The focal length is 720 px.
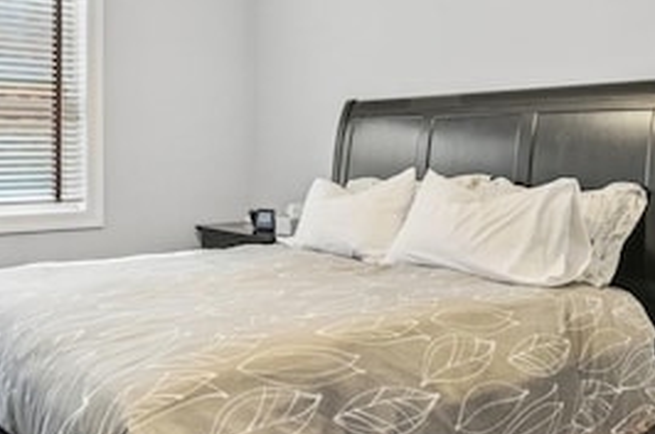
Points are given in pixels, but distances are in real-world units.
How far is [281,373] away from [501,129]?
203cm

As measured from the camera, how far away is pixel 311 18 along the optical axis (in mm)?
4321

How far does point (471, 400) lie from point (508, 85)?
6.15ft

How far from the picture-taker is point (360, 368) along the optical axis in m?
1.78

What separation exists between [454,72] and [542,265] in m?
1.34

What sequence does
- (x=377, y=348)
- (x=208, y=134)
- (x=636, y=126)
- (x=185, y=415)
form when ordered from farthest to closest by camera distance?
(x=208, y=134)
(x=636, y=126)
(x=377, y=348)
(x=185, y=415)

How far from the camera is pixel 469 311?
2.17 meters

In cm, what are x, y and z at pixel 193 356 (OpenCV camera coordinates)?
(-30, 31, 161)

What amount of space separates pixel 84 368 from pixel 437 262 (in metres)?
1.58

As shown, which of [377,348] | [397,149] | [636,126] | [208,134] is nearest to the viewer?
[377,348]

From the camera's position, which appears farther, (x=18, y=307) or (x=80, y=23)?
(x=80, y=23)

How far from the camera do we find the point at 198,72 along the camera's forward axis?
4445 millimetres

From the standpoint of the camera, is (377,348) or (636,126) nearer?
(377,348)

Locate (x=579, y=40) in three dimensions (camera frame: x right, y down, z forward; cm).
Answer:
(102, -75, 322)

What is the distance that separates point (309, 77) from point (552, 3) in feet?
5.02

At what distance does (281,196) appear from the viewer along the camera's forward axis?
4.57 meters

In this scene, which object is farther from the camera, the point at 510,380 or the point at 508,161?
the point at 508,161

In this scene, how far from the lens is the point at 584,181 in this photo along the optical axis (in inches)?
121

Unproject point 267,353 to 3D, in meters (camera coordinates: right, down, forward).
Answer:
(-0.15, 0.31, 1.67)

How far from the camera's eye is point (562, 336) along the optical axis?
7.59 ft

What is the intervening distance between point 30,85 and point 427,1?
7.03 feet

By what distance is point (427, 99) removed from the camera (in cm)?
365

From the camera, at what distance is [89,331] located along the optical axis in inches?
70.4
